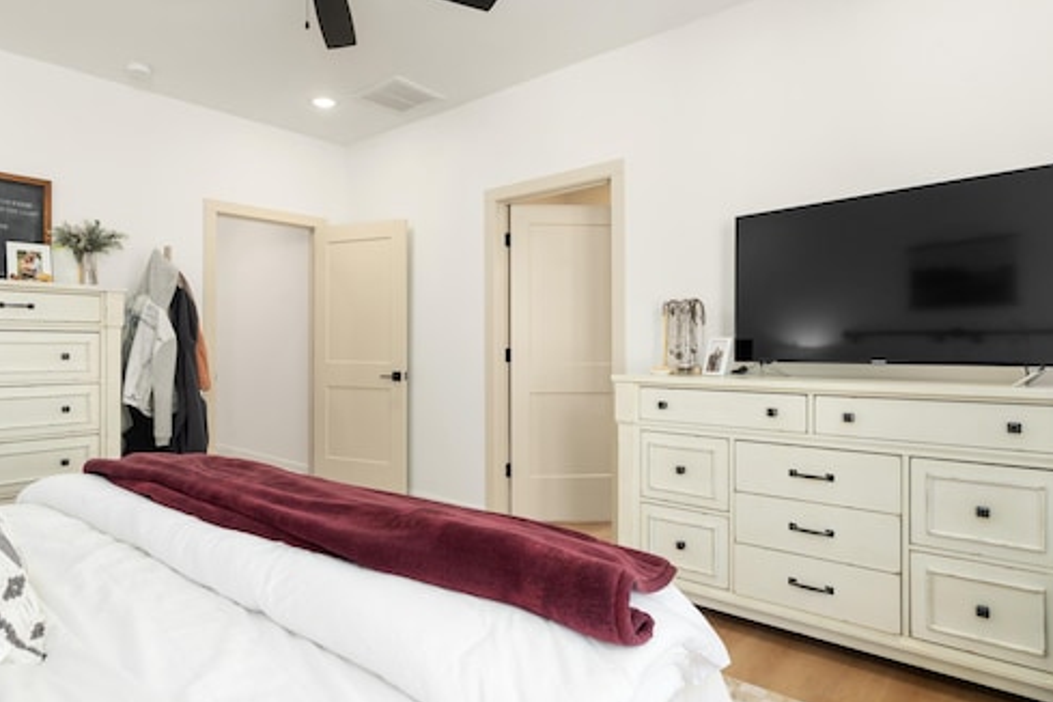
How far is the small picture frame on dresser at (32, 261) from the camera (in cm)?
342.1
